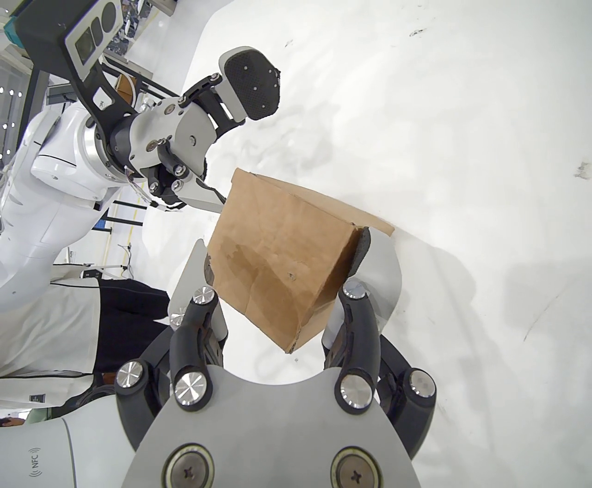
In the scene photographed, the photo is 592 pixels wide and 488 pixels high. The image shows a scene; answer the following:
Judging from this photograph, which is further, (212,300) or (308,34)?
(308,34)

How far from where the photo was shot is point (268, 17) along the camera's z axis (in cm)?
32.4

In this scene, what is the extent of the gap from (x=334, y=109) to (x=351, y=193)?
0.094m

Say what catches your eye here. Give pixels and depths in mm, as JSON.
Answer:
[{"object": "carton", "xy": [277, 221], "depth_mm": 113}]

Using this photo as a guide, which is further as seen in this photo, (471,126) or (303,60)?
(303,60)

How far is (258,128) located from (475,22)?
243 mm

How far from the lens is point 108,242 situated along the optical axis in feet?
11.883

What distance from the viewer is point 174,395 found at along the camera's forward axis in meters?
0.056

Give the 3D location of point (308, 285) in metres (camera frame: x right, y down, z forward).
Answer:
(0.012, 0.024, 0.106)

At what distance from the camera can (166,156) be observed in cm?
16.1

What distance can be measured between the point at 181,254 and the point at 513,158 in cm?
46.9

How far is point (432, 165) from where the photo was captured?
0.151 m

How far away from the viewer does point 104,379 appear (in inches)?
26.80

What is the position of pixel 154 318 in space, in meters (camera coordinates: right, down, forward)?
(-0.523, 0.336, 0.903)

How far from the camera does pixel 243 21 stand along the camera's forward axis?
0.377m

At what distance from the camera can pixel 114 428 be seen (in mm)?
295

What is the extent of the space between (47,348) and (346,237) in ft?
3.012

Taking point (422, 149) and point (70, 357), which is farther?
point (70, 357)
